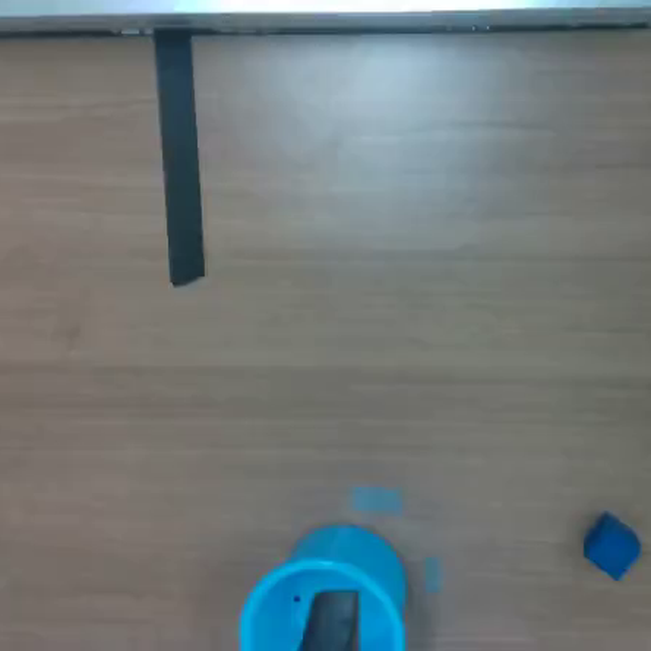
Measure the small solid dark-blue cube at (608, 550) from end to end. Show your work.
Actual size ≈ 3.1 cm
Opposite edges: (597, 566), (627, 526)
Size in the image = √((627 − 597)² + (566 − 526)²) = 50 px
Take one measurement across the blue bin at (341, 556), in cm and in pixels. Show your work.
Actual size ≈ 9.4 cm
Opposite edges: (256, 588), (405, 588)
Size in the image = 405 − 256 = 149 px
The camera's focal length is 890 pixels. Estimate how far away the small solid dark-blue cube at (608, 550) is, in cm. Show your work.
Distance from the camera = focal length × actual size ÷ size in the image = 890 × 3.1 ÷ 50 = 55.2 cm
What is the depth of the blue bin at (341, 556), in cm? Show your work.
Distance from the camera = focal length × actual size ÷ size in the image = 890 × 9.4 ÷ 149 = 56.1 cm
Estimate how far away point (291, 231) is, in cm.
57.1
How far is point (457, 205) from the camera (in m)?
0.557
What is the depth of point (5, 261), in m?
0.593
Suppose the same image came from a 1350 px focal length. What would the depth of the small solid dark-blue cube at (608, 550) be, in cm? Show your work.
Distance from the camera = focal length × actual size ÷ size in the image = 1350 × 3.1 ÷ 50 = 83.7 cm
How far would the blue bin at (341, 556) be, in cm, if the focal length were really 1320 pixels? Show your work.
Distance from the camera = focal length × actual size ÷ size in the image = 1320 × 9.4 ÷ 149 = 83.3 cm
